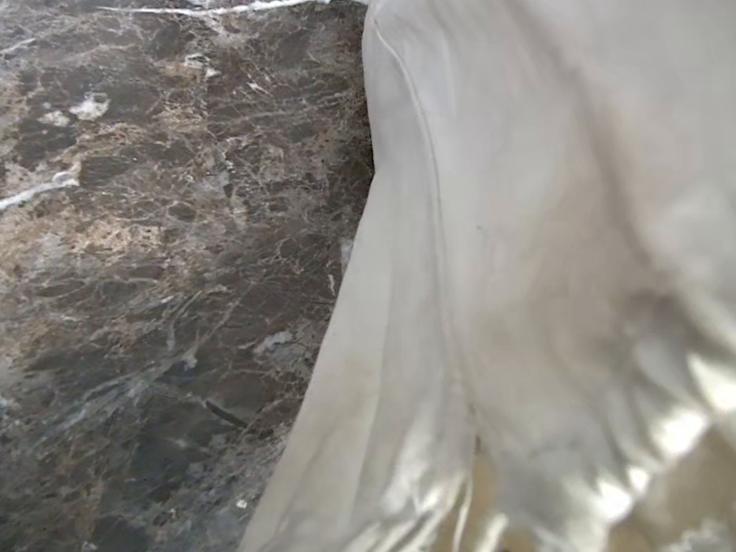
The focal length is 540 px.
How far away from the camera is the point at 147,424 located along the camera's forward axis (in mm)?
204

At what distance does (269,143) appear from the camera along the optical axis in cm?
27.2

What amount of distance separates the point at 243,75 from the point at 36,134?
9.5 centimetres

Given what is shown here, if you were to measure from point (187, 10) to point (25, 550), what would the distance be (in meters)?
0.24

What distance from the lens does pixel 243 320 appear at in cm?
22.8

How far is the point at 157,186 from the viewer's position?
0.25 metres

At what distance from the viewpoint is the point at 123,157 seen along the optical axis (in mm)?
252

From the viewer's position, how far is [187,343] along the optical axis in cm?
22.0

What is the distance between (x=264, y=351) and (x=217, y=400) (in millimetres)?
24

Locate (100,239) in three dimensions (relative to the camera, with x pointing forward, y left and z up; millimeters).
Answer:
(233, 106, 13)

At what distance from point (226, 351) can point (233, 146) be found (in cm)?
9.7

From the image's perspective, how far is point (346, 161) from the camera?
0.907 ft

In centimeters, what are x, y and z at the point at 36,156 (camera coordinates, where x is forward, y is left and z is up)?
(24.4, 13.6, 4.6)

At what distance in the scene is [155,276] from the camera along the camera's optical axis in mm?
230

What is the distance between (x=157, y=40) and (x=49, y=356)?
159 millimetres

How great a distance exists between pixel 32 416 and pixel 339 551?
160 millimetres

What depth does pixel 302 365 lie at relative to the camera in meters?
0.22

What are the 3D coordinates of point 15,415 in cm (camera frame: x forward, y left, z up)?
(19.8, 11.7, -4.4)
